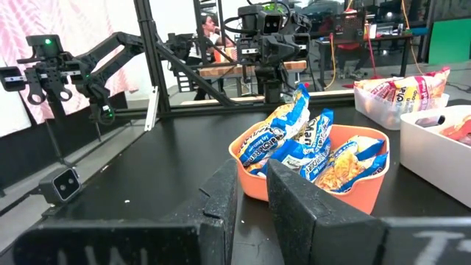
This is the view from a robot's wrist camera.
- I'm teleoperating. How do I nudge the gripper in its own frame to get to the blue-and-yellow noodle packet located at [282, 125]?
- Right by 0.050 m, down by 0.044 m, forward by 0.191 m.
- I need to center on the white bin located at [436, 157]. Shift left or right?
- Right.
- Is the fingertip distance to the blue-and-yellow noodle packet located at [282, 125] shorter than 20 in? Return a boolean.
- True
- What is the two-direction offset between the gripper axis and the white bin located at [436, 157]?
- Right by 0.265 m, down by 0.090 m.
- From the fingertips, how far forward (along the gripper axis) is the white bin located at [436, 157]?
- 0.195 m.
